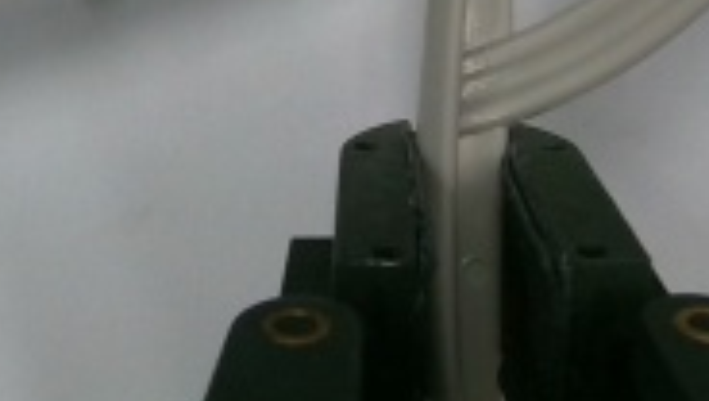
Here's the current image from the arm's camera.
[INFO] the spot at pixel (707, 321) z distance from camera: 6.7 centimetres
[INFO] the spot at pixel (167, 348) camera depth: 11.6 centimetres
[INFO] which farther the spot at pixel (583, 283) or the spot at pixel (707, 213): the spot at pixel (707, 213)
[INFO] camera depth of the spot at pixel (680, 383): 6.0 centimetres
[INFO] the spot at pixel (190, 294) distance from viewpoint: 11.7 centimetres
